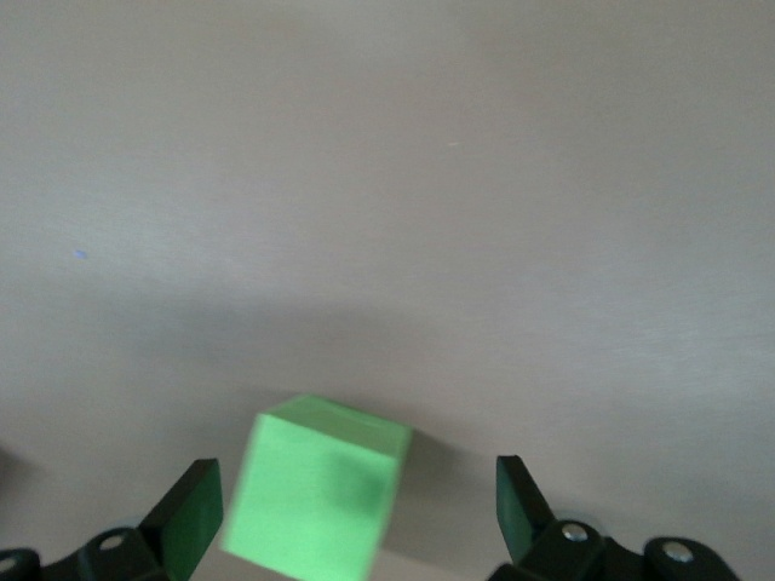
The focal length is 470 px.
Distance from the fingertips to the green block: 4 cm.
